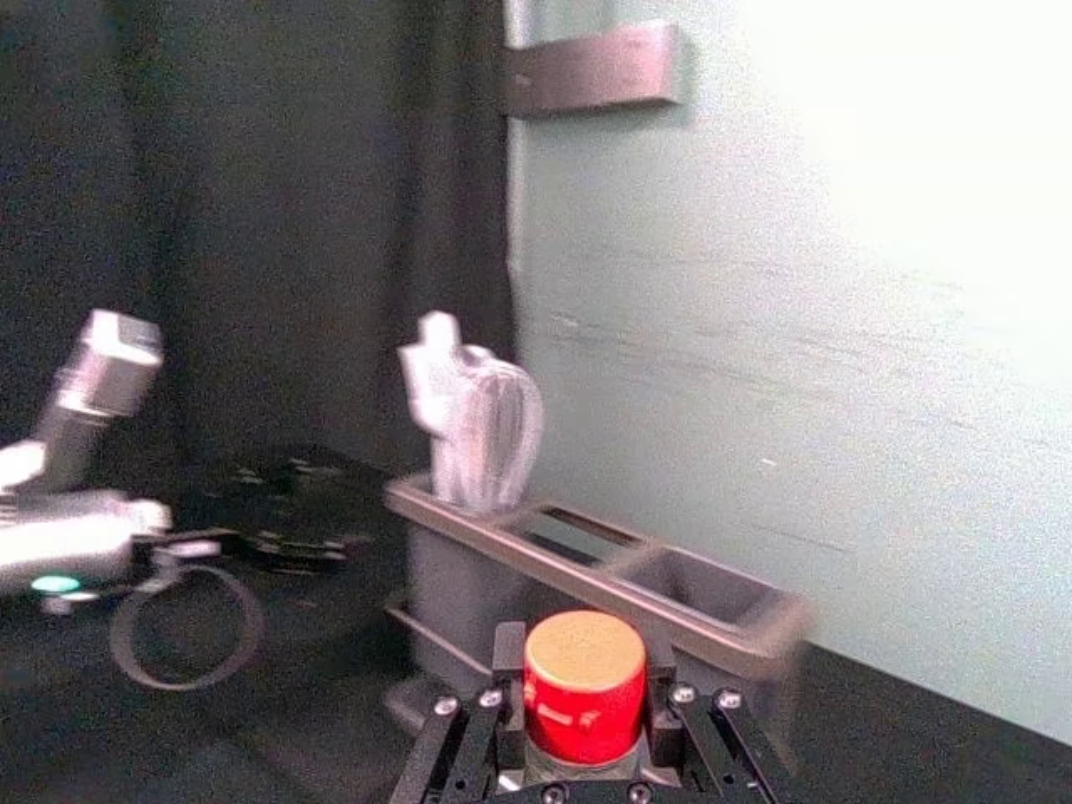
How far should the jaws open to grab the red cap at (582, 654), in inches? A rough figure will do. 1 inch.
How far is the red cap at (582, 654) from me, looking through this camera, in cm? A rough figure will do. 14 centimeters.
